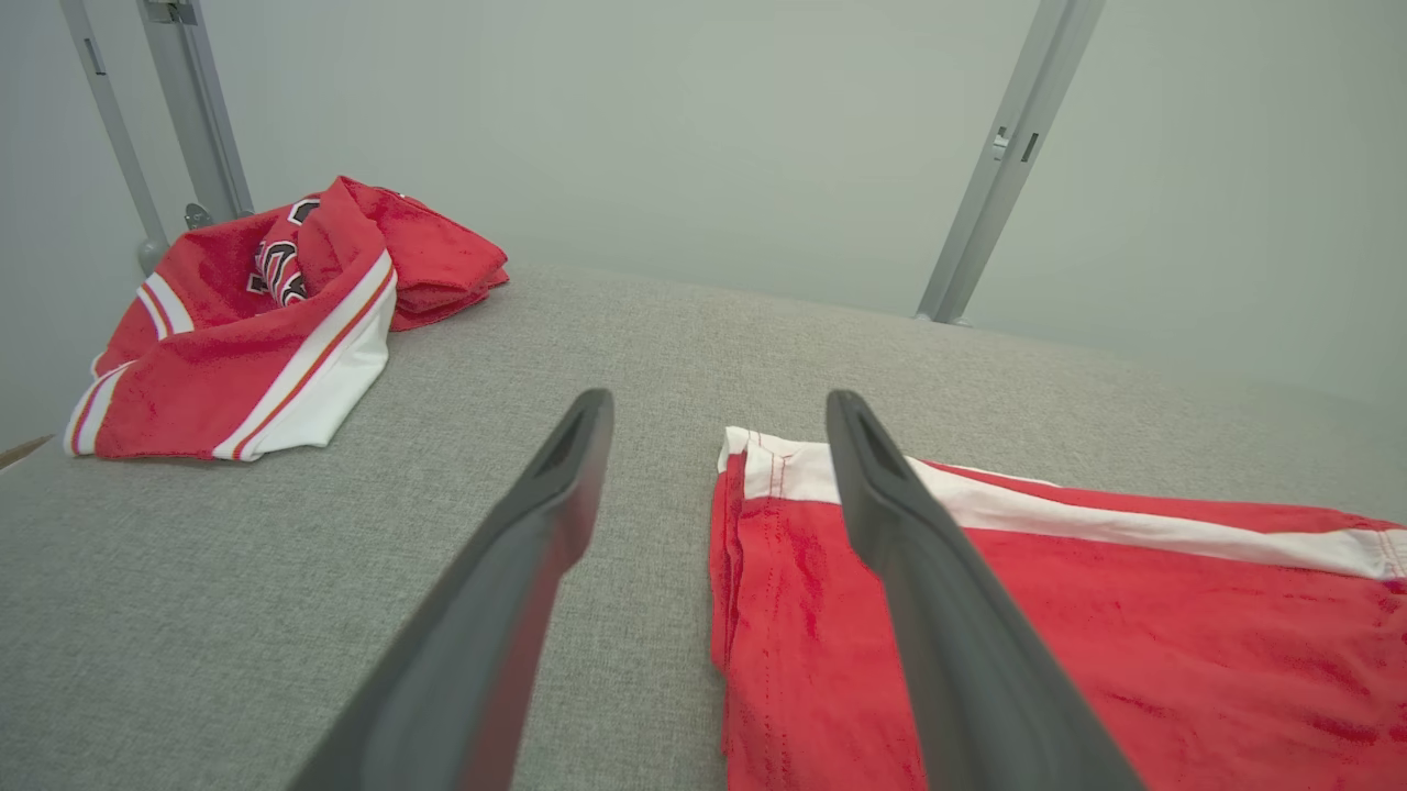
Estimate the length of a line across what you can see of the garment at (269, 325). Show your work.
Actual size ≈ 21.0 cm
Endpoints: (124, 456), (410, 199)
Size in the image = sqrt((410 - 124)^2 + (456 - 199)^2) = 385 px
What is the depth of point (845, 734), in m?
0.165
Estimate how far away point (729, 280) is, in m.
0.770
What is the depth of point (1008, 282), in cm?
76.2
